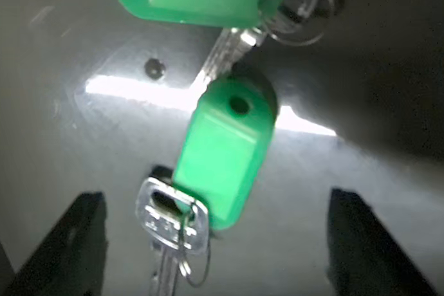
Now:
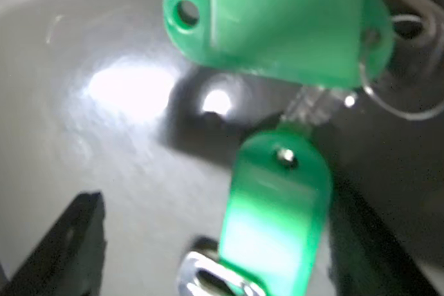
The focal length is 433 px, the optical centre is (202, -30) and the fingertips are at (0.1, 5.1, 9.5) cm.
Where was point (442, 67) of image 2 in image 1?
[321, 4]
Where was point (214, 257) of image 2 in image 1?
[168, 181]
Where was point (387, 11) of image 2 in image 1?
out of view
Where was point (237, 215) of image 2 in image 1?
[192, 149]
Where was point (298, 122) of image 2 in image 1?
[219, 61]
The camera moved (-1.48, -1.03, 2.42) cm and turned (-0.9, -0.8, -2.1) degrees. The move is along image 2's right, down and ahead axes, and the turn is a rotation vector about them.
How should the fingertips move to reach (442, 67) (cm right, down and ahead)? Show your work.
Match in image 1: (321, 4)
Lens distortion: small
Corrected for the turn = (321, 4) rotated by (0.9, 0.8, 2.1) degrees = (326, 2)
Parallax in x = 326 - 442 = -116 px
Pixels from centre = 326 - 202 = 124 px
Depth = (focal length * move right - pixels from centre * move ahead) / parallax = (433 * (-1.48) - 124 * 2.42) / (-116) = (-640.84 - 300.08) / (-116) = -940.92 / (-116) = 8.1 cm
Right of the camera = (x - centre x) * depth / focal length = (442 - 202) * 8.1 / 433 = 4.5 cm
Down from the camera = (y - centre y) * depth / focal length = (67 - (-30)) * 8.1 / 433 = 1.8 cm
From the fingertips = (right, down, depth) - fingertips = (4.5, 1.8, 8.1) - (0.1, 5.1, 9.5) = (4.4, -3.3, -1.4) cm
Is that point where the fingertips would close? no
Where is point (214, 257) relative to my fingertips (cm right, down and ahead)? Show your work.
Match in image 1: (168, 181)
Lens distortion: small
Corrected for the turn = (168, 181) rotated by (0.9, 0.8, 2.1) degrees = (167, 171)
Parallax in y = 171 - 257 = -86 px
Pixels from centre = 171 - (-30) = 201 px
Depth = (focal length * move down - pixels from centre * move ahead) / parallax = (433 * (-1.03) - 201 * 2.42) / (-86) = (-445.99 - 486.42) / (-86) = -932.41 / (-86) = 10.8 cm
Right of the camera: about 0.3 cm
Down from the camera: about 6.7 cm
From the fingertips = (right, down, depth) - fingertips = (0.3, 6.7, 10.8) - (0.1, 5.1, 9.5) = (0.2, 1.6, 1.3) cm
Is that point where the fingertips would close? no
